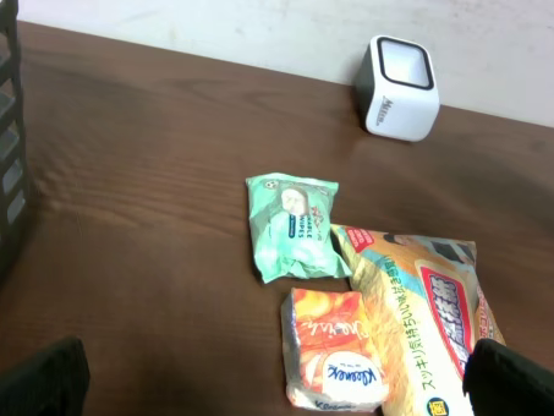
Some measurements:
The camera sees the packet at column 338, row 383 at a depth of 224 mm.
The width of the packet at column 338, row 383 is 55 mm.
